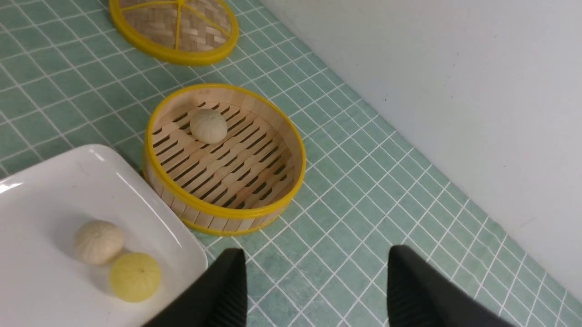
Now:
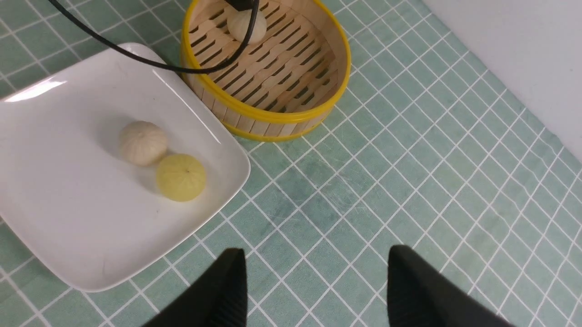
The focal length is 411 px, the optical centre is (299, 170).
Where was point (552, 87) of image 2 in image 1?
[489, 181]
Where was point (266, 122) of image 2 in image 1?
[224, 218]
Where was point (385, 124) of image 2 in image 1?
[340, 216]
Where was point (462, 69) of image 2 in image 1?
[408, 164]
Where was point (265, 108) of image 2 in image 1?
[224, 204]
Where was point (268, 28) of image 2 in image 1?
[229, 129]
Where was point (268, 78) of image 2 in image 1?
[228, 175]
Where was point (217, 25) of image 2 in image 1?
[180, 127]
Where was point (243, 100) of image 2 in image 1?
[201, 197]
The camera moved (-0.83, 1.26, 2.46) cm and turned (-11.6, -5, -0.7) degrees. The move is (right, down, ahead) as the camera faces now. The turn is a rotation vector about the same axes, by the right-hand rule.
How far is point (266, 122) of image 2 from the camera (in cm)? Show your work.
Match in image 1: (224, 218)
Lens distortion: small
Without the rotation = (224, 218) rotated by (11.6, 5, 0.7) degrees = (261, 134)
Shift in y = 134 - 122 = 12 px
Pixels from centre = 134 - 170 = -36 px
Depth = (focal length * move down - pixels from centre * move ahead) / shift = (411 * 1.26 - (-36) * 2.46) / 12 = (517.86 - (-88.56)) / 12 = 606.42 / 12 = 50.5 cm
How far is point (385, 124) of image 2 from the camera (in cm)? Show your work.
Match in image 1: (340, 216)
Lens distortion: small
Without the rotation = (340, 216) rotated by (11.6, 5, 0.7) degrees = (377, 133)
Shift in y = 133 - 124 = 9 px, too small to triangulate
Depth by eye ~ 63.4 cm
